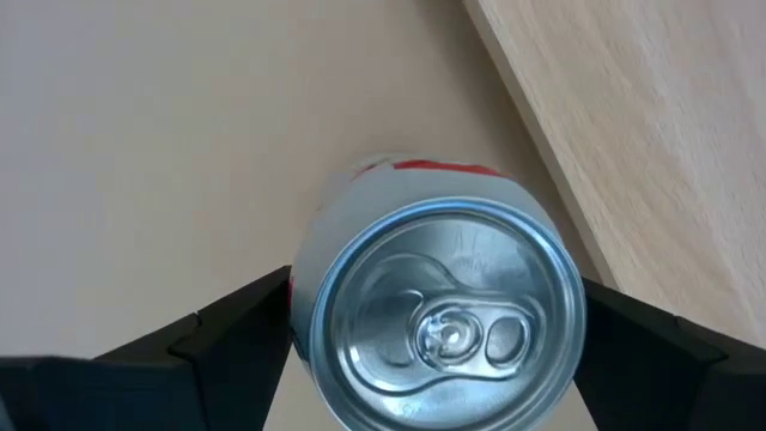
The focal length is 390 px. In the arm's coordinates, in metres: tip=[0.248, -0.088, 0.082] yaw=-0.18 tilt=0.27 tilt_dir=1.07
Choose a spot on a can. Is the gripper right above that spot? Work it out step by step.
Can: pixel (437, 314)
Spot straight below the gripper: (426, 284)
Offset right in the image ≈ -0.003 m
Offset up in the image ≈ 0.002 m
Image right, in the arm's axes = (cos(yaw), sin(yaw)) = (cos(-0.18), sin(-0.18)) = (0.984, -0.179)
Image up, in the arm's axes = (-sin(yaw), cos(yaw)) = (0.179, 0.984)
Move = offset right × image right + offset up × image up = -0.003 × (0.984, -0.179) + 0.002 × (0.179, 0.984) = (-0.003, 0.003) m
Goal = tip + move = (0.248, -0.088) + (-0.003, 0.003) = (0.245, -0.085) m
Length of the move = √((-0.003)² + 0.003²) = 0.004 m
Lined up (within 0.02 m)? 0.004 < 0.02, so yes
